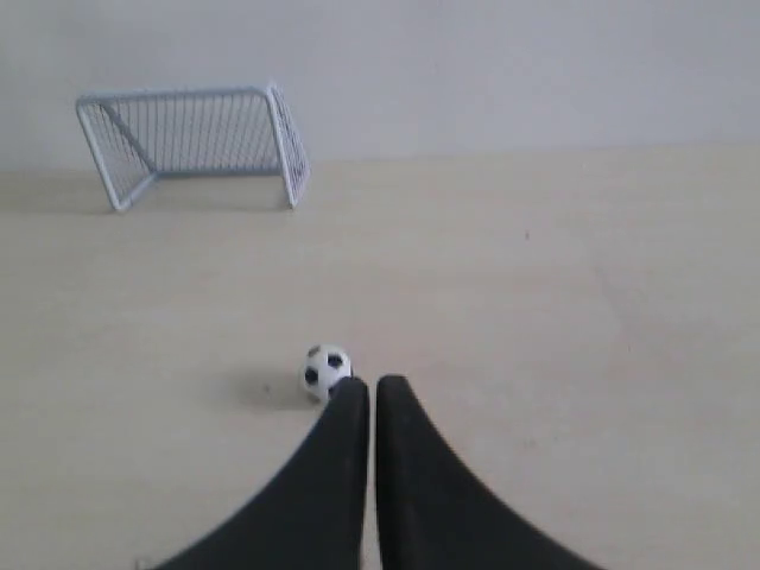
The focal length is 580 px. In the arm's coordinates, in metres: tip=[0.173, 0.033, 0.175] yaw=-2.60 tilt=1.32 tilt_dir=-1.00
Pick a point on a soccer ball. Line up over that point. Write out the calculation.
Soccer ball: pixel (328, 362)
Going straight down, the gripper lands: below the picture
Error right in the picture ≈ -0.046 m
Error up in the picture ≈ 0.190 m
Picture right, in the arm's axes = (cos(yaw), sin(yaw)) = (cos(-2.60), sin(-2.60)) = (-0.857, -0.516)
Picture up, in the arm's axes = (-sin(yaw), cos(yaw)) = (0.516, -0.857)
Move = error right · picture right + error up · picture up = -0.046 · (-0.857, -0.516) + 0.190 · (0.516, -0.857) = (0.137, -0.139) m
Goal = tip + move = (0.173, 0.033) + (0.137, -0.139) = (0.310, -0.106) m
Length of the move = √(0.137² + (-0.139)²) = 0.195 m
Lined up before moving (within 0.02 m)? 0.195 ≥ 0.02, so no
